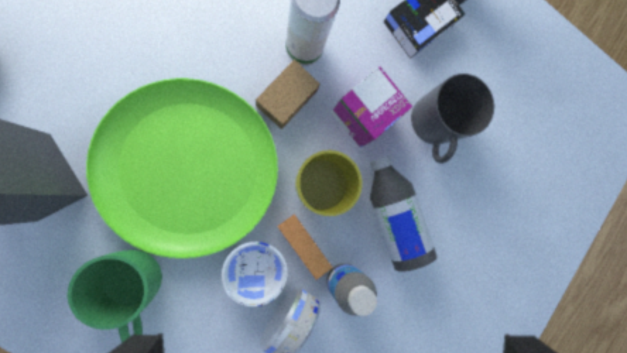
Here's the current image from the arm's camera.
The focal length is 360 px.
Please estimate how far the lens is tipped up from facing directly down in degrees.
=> Approx. 8°.
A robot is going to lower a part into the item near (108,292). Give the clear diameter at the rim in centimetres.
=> Approx. 7.2 centimetres.
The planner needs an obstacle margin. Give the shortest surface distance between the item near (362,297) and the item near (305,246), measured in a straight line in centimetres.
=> Approx. 0.6 centimetres.
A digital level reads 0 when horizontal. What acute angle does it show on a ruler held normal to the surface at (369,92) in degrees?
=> Approx. 90°.
